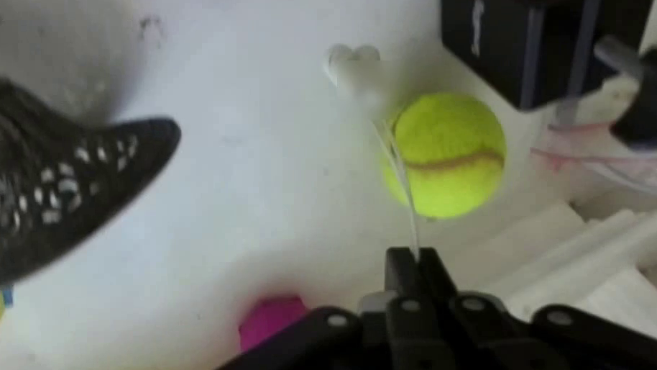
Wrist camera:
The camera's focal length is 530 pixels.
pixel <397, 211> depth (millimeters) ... 350
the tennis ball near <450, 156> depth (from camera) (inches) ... 10.4
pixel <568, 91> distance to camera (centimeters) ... 23.1
